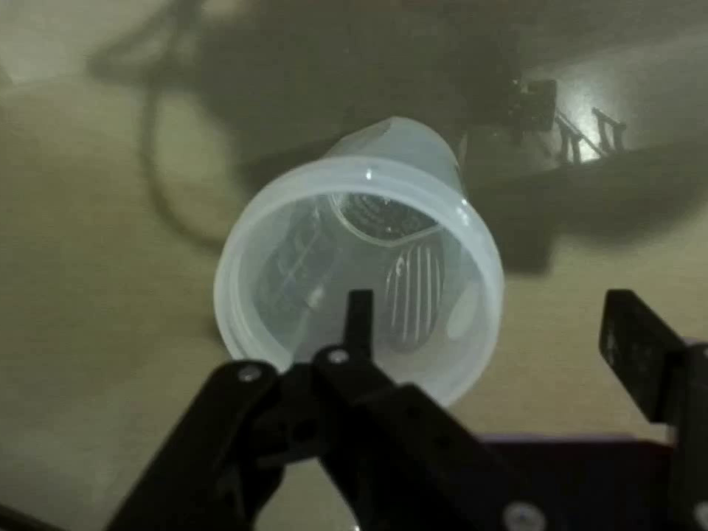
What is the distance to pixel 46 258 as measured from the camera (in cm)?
33.5

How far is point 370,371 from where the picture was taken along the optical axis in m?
0.115

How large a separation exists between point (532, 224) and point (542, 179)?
2.5cm

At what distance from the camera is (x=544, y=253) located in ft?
0.935

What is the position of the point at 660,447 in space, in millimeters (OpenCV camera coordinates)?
(53, 32, 91)

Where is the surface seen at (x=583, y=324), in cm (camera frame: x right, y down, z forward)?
(13.1, 3.4, 30.0)

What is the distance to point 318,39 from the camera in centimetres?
25.6

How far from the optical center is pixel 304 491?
1.287ft

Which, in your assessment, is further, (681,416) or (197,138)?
(197,138)

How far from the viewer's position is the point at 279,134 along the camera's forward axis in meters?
0.279

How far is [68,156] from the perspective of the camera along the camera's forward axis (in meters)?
0.303

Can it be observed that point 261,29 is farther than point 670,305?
No

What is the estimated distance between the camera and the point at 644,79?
9.46 inches

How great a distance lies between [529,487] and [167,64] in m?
0.263

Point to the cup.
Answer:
(435,196)

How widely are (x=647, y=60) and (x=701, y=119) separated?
3.9cm

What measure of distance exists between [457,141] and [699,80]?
0.112 metres

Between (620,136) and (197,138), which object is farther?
(197,138)
